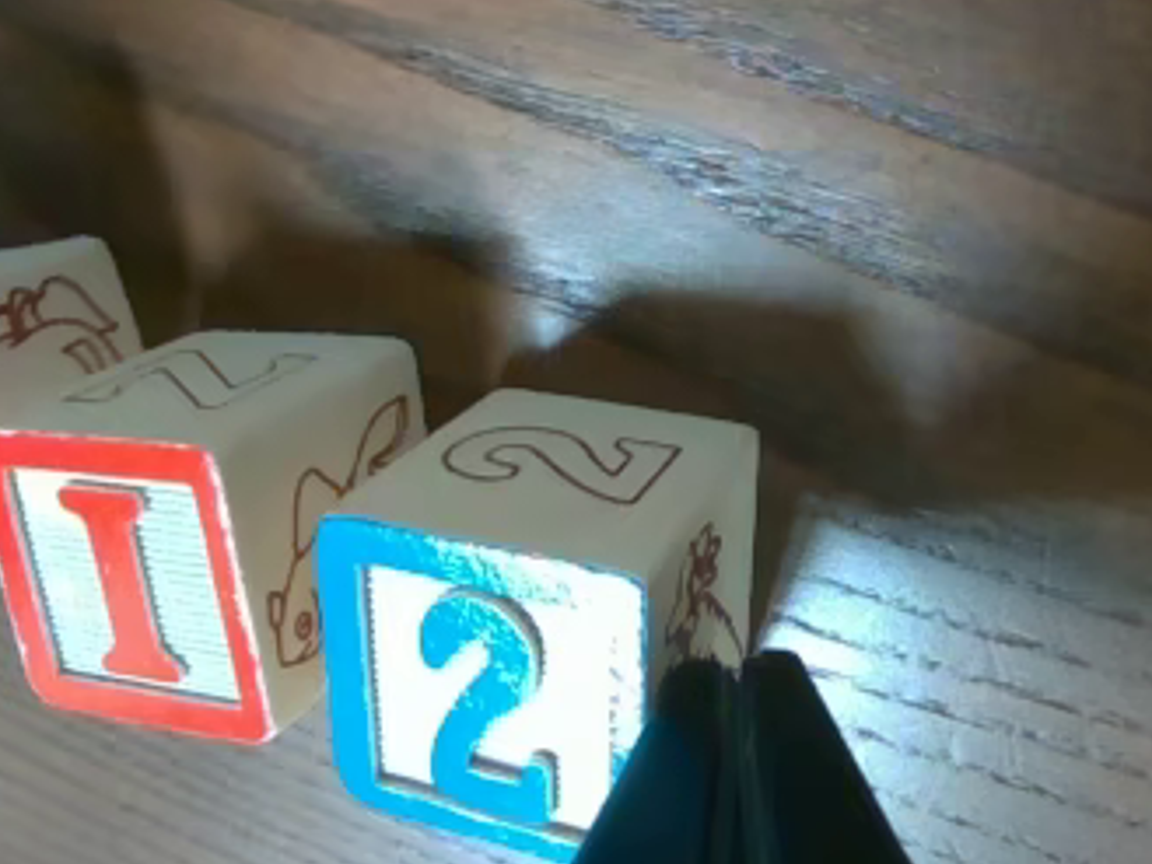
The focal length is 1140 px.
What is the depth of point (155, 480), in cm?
9.4
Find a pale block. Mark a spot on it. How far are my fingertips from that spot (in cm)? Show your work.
Where the fingertips would meet: at (719, 744), depth ≈ 9.5 cm
Pale block: at (540, 554), depth ≈ 8.4 cm
Forward = object depth − fingertip depth = 8.4 − 9.5 = -1.1 cm
Right of the fingertips ≈ -1.3 cm
Down from the fingertips ≈ -1.8 cm
Total distance = √(forward² + right² + down²) = √((-1.1)² + (-1.3)² + (-1.8)²) = 2.5 cm
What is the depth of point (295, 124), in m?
0.117
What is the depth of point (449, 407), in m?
0.121
